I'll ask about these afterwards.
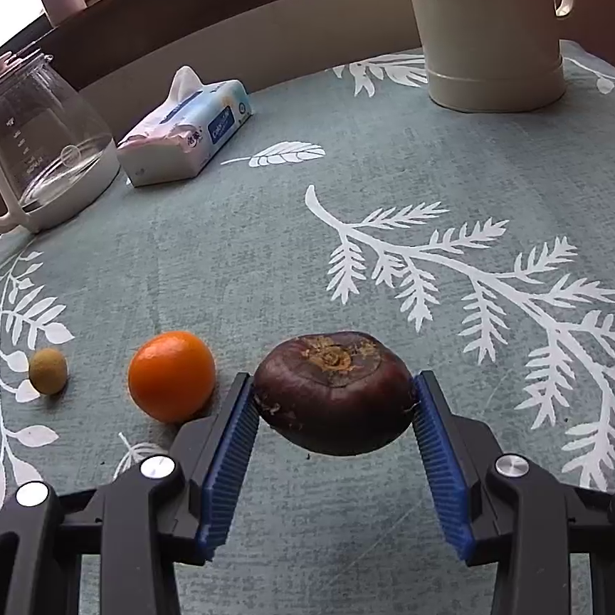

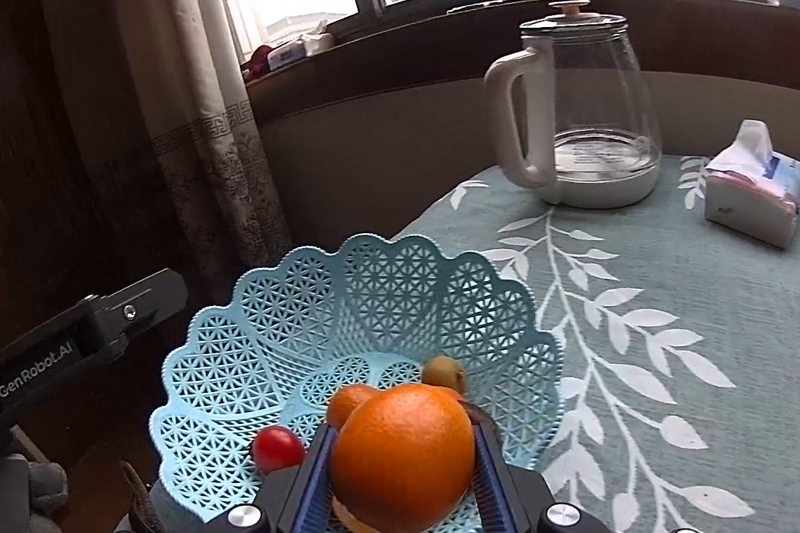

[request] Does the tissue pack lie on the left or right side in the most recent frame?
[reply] Right
